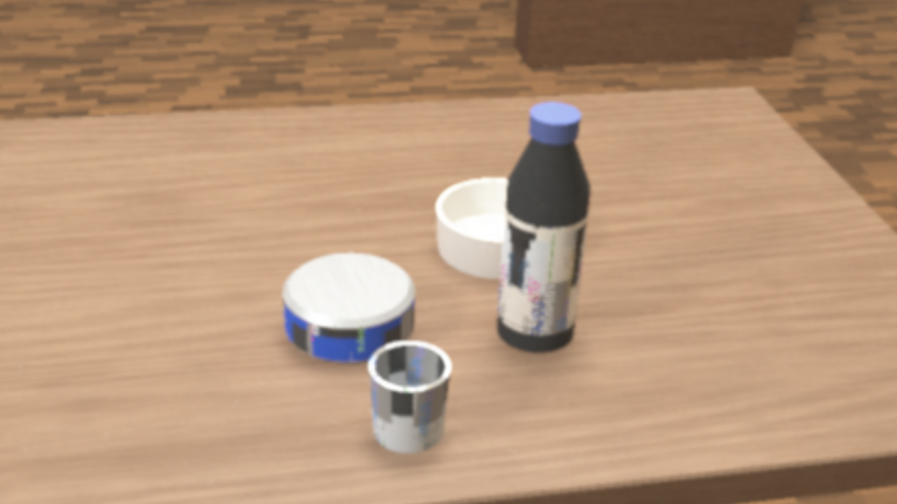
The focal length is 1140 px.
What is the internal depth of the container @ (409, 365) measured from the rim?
~4 centimetres

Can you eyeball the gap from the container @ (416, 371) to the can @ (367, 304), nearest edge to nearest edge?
~4 centimetres

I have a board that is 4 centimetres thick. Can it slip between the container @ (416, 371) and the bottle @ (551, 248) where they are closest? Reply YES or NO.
YES

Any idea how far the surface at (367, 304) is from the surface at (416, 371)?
~7 centimetres

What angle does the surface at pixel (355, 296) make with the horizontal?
~0°

